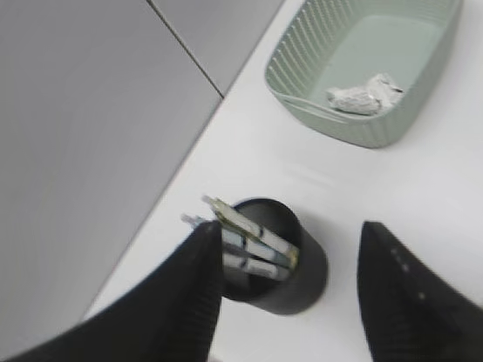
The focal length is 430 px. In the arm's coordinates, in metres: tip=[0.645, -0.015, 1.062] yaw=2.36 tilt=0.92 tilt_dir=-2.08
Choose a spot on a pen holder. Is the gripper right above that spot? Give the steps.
Pen holder: at (291, 296)
Spot straight below the gripper: (398, 338)
Gap right in the picture ≈ -0.073 m
Gap up in the picture ≈ 0.026 m
Picture right, in the arm's axes = (cos(yaw), sin(yaw)) = (cos(2.36), sin(2.36)) = (-0.710, 0.704)
Picture up, in the arm's axes = (-sin(yaw), cos(yaw)) = (-0.704, -0.710)
Move = gap right × picture right + gap up × picture up = -0.073 × (-0.710, 0.704) + 0.026 × (-0.704, -0.710) = (0.034, -0.070) m
Target = tip + move = (0.645, -0.015) + (0.034, -0.070) = (0.679, -0.085) m
Length of the move = √(0.034² + (-0.070)²) = 0.078 m
Lined up (within 0.02 m)? 0.078 ≥ 0.02, so no
